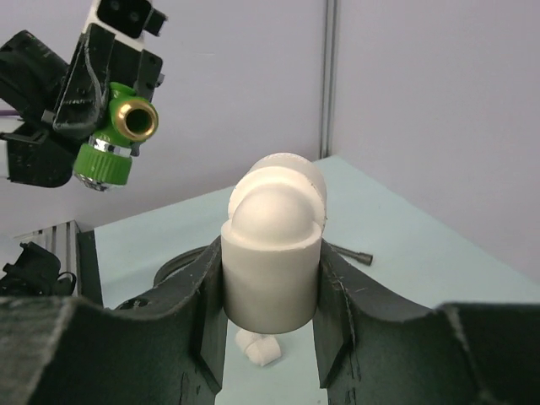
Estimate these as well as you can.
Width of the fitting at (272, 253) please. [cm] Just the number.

3.2

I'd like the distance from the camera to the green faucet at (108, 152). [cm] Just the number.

24.2

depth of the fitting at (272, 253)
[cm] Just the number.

9.6

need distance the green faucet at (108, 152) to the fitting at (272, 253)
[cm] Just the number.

19.7

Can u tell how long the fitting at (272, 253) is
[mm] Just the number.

70

